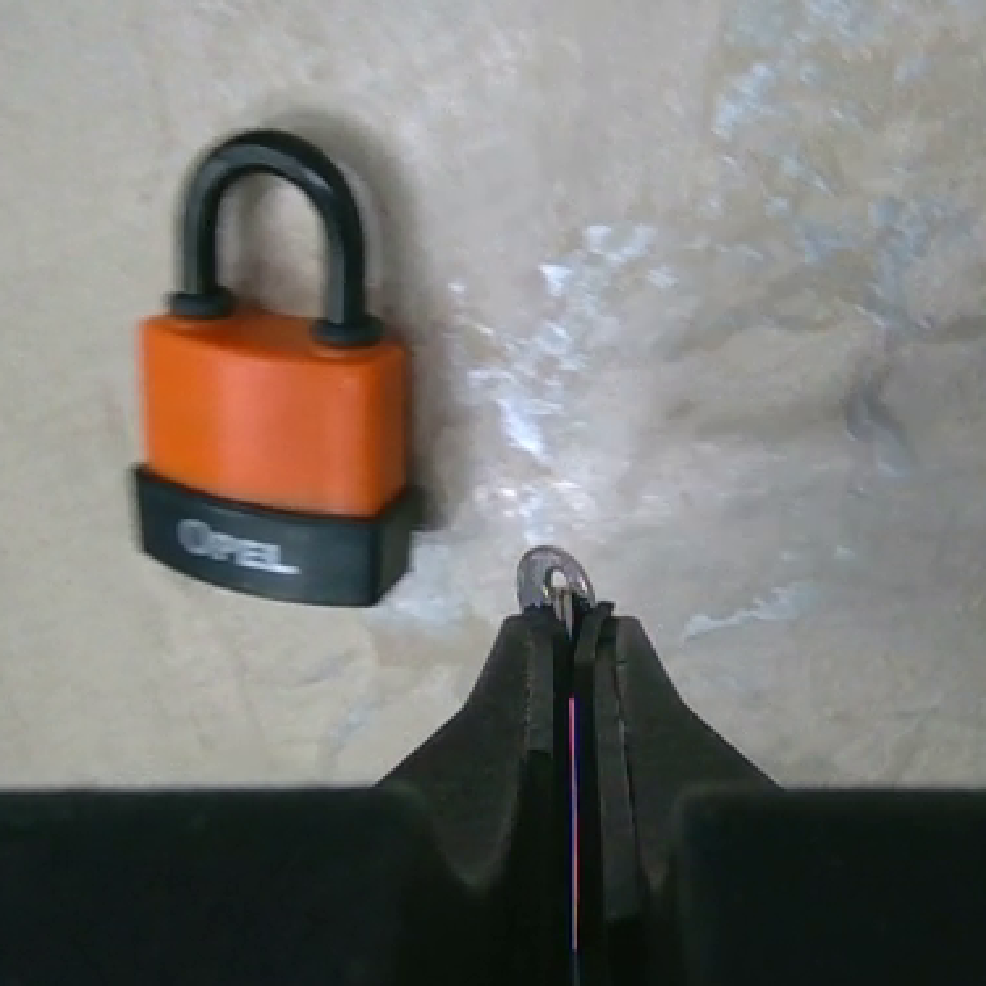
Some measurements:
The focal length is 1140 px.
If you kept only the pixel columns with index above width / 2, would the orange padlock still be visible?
No.

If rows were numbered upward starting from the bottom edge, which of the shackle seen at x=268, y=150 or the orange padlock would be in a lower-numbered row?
The orange padlock.

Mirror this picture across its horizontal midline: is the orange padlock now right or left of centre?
Left.

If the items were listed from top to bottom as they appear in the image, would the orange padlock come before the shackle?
No.

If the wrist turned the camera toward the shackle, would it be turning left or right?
Left.

